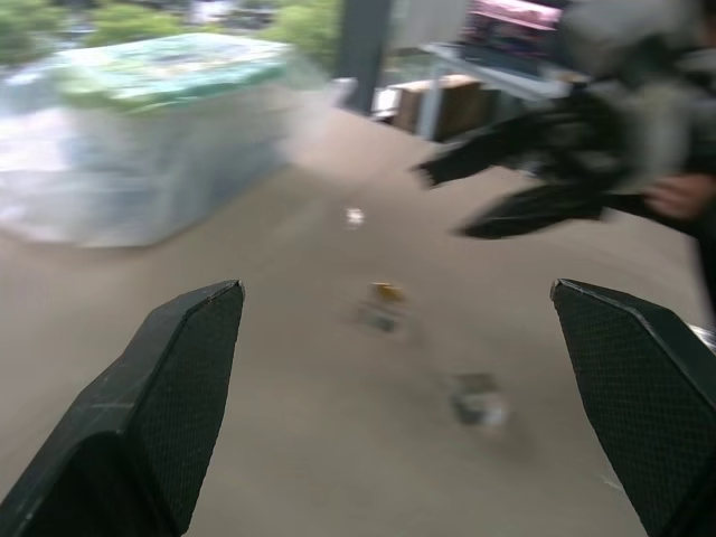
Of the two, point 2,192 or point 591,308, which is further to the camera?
point 2,192

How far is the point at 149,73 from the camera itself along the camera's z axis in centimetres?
36.0

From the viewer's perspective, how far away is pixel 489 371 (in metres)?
0.31

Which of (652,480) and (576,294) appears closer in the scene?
(652,480)

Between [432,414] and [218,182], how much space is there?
29.0cm

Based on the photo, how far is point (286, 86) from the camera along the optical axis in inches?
18.52

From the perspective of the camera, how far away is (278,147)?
499mm

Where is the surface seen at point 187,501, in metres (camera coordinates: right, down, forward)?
(-0.027, 0.036, 0.069)

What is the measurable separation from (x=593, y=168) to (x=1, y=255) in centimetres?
41.4

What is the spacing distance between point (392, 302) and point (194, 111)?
0.747ft

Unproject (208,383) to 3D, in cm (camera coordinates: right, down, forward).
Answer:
(-2.7, 2.1, 8.0)

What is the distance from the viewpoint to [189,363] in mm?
71

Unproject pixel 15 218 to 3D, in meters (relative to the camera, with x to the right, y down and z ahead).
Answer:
(-0.254, -0.038, 0.323)

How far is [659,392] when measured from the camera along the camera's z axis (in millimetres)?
67

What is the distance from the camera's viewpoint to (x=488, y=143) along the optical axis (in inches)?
10.73

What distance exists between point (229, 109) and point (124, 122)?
104 mm

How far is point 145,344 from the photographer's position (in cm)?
6.8

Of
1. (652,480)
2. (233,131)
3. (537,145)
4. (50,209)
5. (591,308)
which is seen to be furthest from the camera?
(233,131)

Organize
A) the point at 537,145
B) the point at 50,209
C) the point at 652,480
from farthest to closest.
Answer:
the point at 50,209 → the point at 537,145 → the point at 652,480

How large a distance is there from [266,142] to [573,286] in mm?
433

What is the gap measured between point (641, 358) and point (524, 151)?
220 millimetres

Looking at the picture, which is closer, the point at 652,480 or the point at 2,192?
the point at 652,480

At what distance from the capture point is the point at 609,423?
0.08 metres
